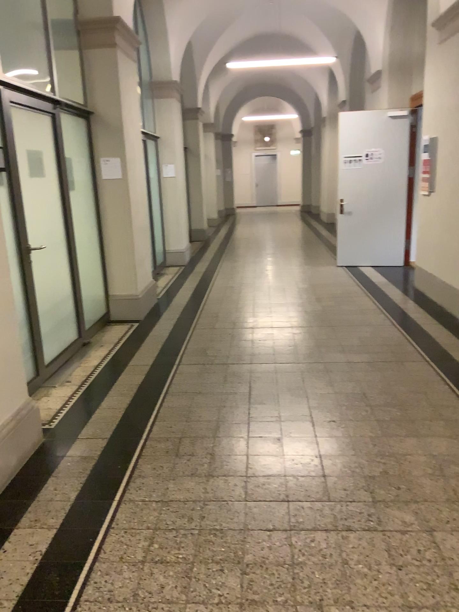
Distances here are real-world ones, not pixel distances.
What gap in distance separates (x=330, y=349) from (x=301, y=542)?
7.90 ft

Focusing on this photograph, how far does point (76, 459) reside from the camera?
111 inches

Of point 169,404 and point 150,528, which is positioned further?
point 169,404

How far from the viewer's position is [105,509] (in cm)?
238

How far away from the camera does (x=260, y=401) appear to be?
3.47 metres

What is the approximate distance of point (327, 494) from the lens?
2.44 m

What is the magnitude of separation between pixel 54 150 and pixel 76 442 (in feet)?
8.14

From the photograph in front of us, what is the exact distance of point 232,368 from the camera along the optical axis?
13.4 ft

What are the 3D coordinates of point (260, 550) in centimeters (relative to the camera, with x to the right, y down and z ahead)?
(13, 104, 210)

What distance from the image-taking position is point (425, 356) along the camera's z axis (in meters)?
4.18

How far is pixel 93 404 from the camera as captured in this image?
3514 millimetres

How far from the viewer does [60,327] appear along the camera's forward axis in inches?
170

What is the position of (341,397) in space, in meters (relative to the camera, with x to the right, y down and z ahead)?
(0.78, 0.67, 3.48)

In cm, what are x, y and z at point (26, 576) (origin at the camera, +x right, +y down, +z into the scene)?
(-80, 109, 200)

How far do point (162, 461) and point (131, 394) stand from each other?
0.95 metres

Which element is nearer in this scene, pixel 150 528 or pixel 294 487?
pixel 150 528

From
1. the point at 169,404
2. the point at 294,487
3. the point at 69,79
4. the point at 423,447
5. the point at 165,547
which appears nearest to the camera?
the point at 165,547

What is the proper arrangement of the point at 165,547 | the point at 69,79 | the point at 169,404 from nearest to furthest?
the point at 165,547 → the point at 169,404 → the point at 69,79

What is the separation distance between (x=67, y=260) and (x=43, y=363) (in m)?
1.01

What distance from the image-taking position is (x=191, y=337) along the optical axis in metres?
4.86

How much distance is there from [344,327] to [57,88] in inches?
133

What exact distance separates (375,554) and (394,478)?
1.86ft

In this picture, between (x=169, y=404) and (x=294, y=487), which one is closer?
(x=294, y=487)
